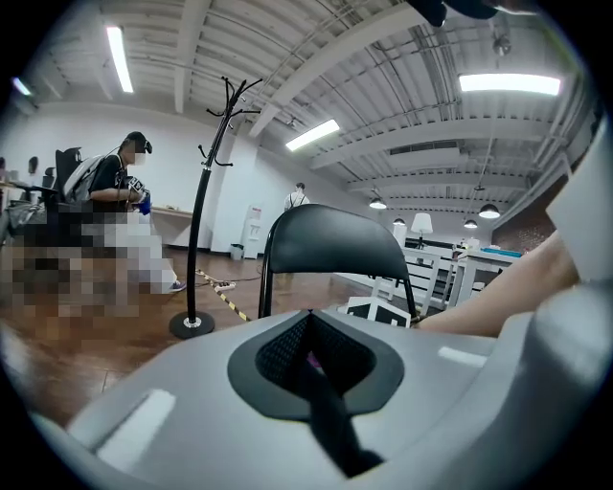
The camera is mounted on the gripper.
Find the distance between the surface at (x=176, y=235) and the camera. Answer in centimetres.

220.2

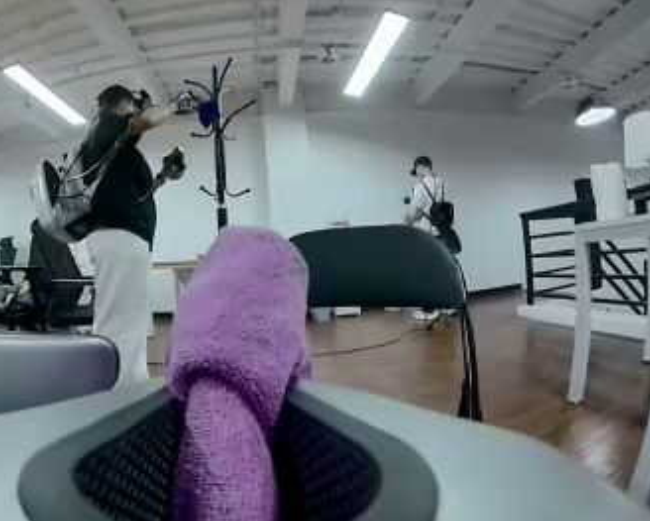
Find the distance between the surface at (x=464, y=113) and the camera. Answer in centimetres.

397.2

